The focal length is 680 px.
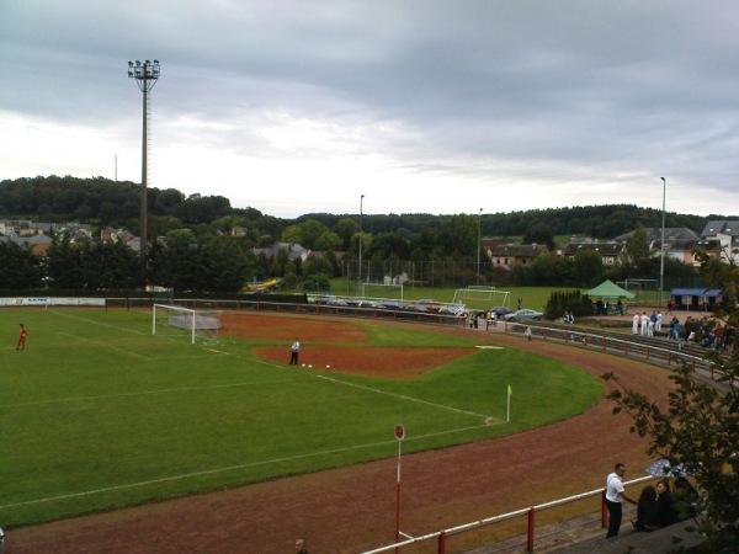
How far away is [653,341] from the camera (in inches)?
1676

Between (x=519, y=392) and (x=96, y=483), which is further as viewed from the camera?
(x=519, y=392)

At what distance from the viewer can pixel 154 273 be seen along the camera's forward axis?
74.9 m

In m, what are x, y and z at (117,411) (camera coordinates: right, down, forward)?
(-8.31, 4.45, 22.44)

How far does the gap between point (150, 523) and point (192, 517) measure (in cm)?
83

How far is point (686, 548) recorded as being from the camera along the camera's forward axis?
830 cm

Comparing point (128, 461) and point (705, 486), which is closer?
point (705, 486)

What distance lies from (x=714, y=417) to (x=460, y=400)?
2005cm

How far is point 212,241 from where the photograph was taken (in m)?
79.9

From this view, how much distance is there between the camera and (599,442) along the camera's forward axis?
67.9ft

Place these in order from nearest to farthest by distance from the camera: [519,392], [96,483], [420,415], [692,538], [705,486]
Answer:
[705,486] < [692,538] < [96,483] < [420,415] < [519,392]

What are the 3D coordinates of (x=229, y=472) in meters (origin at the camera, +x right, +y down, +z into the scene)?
(-3.43, 4.79, 16.69)

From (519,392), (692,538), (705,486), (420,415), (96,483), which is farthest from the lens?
(519,392)

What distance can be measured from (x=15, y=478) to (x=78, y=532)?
3728 mm

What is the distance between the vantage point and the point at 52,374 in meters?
28.7

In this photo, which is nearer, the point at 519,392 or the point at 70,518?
the point at 70,518

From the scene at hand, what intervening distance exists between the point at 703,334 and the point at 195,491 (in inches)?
487

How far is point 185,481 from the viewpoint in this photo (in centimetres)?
1588

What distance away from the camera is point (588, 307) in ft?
190

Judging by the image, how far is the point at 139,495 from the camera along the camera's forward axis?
49.0 ft

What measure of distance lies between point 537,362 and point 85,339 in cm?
2650

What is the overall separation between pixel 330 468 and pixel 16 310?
52203 millimetres

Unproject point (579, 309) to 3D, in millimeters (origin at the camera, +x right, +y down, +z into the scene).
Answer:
(17662, 2745, 57219)
